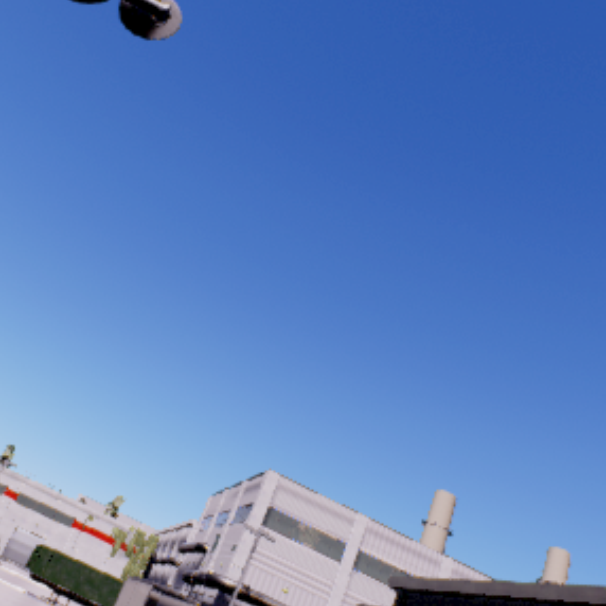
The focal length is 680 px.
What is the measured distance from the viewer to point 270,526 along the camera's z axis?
2081 inches

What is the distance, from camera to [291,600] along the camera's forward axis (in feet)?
169

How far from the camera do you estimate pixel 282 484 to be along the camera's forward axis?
5416 cm

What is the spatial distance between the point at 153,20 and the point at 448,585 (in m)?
40.1

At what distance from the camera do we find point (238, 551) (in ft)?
168

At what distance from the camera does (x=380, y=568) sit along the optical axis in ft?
179

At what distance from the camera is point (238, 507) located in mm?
59446

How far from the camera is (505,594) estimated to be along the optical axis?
35528 millimetres

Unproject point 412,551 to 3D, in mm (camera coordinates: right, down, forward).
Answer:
(8587, 20057, 55720)

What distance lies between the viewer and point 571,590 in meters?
31.4

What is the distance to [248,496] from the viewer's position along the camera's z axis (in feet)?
189

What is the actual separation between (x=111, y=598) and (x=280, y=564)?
522 inches

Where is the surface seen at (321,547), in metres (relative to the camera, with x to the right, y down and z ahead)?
(1.20, 19.09, 53.57)

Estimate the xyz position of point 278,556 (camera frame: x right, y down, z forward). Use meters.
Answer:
(-2.06, 19.30, 52.19)
